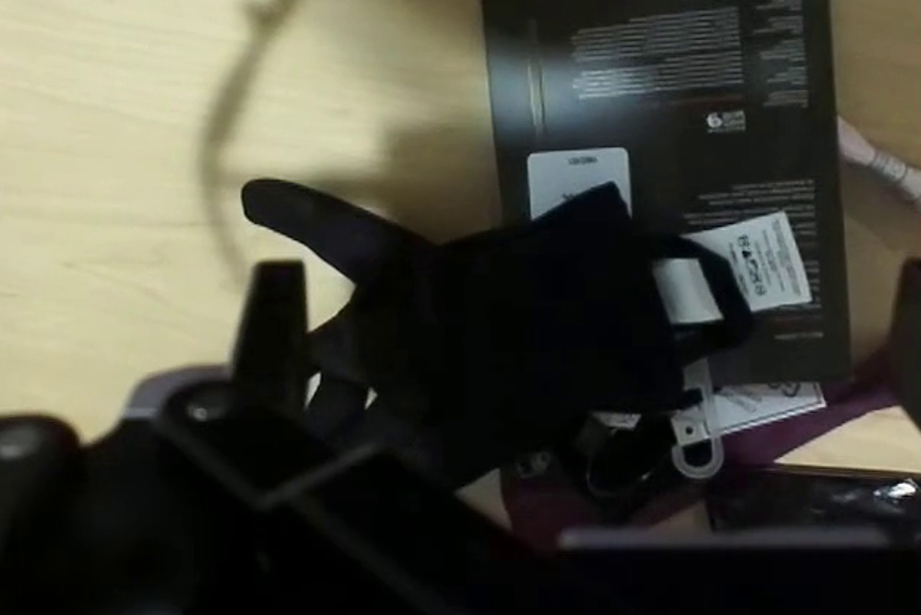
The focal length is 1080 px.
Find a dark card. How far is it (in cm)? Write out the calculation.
Position in the image: (662, 74)
Edges: (501, 192), (839, 167)
Span in pixels = √((839 - 501)² + (192 - 167)²) = 339 px
Real span ≈ 12.7 cm
Distance from the camera = focal length · real span / span in pixels = 1080 · 12.7 / 339 = 40.5 cm
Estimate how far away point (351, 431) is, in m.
0.45
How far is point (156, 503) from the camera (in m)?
0.11
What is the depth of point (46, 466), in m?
0.10
